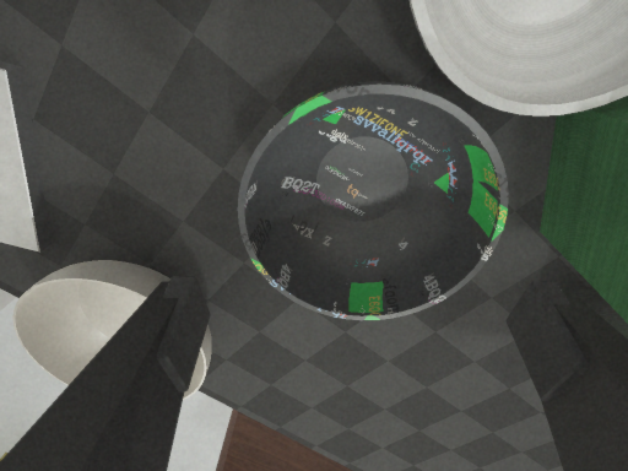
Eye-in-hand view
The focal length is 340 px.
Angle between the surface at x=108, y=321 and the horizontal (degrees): 0°
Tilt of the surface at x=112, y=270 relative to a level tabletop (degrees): 80°
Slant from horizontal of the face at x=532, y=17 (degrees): 0°
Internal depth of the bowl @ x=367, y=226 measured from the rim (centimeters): 3.8 cm
